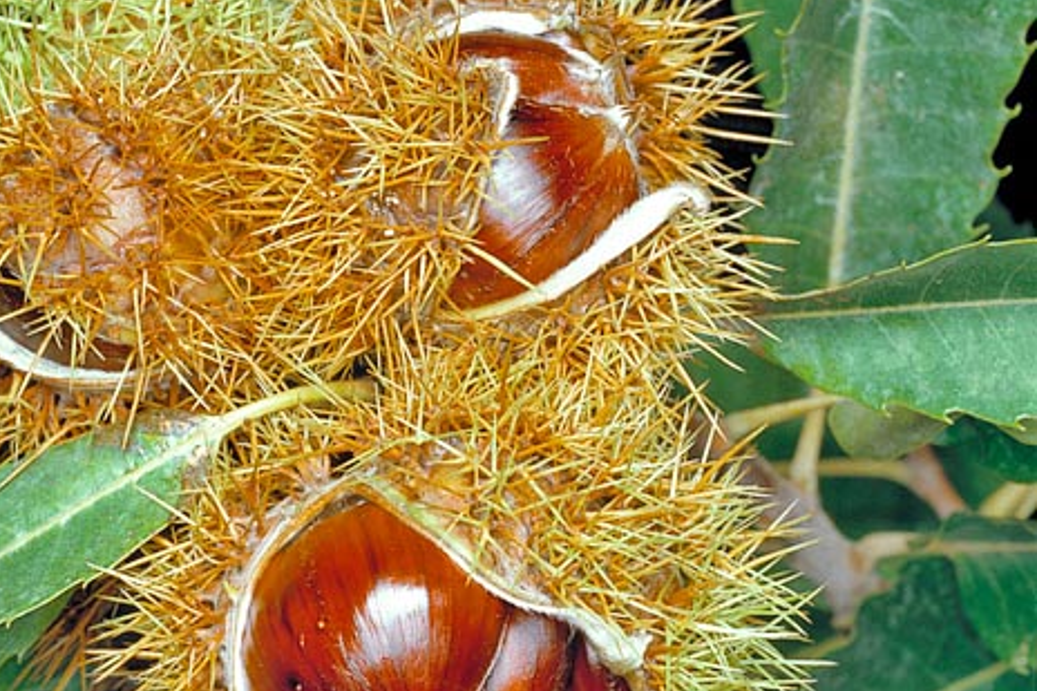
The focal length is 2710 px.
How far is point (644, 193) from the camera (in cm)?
29.1
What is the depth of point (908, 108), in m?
0.326
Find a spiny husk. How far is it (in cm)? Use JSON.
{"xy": [519, 531], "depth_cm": 28.0}
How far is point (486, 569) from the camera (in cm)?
27.8
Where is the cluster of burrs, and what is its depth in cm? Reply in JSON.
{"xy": [405, 329], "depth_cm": 29.1}
